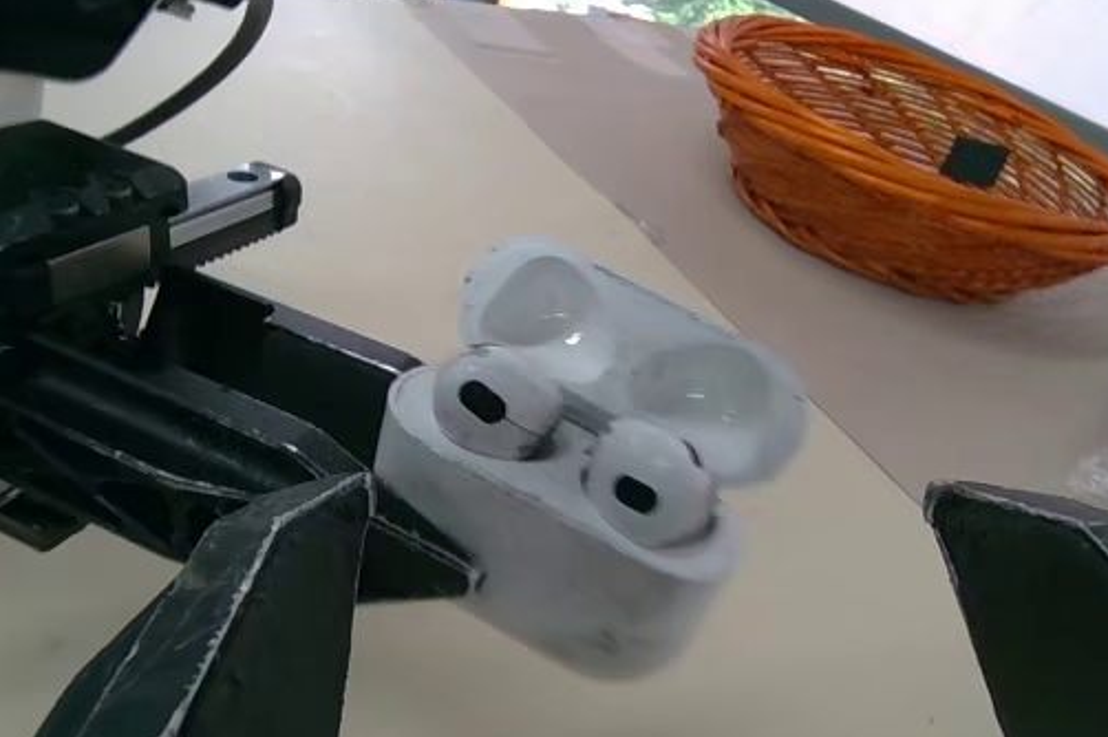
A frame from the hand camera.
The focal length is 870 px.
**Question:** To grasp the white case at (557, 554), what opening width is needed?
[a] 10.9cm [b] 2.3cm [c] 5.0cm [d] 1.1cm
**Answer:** [c]

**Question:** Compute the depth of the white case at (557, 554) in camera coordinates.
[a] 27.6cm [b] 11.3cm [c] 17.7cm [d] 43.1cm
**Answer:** [b]

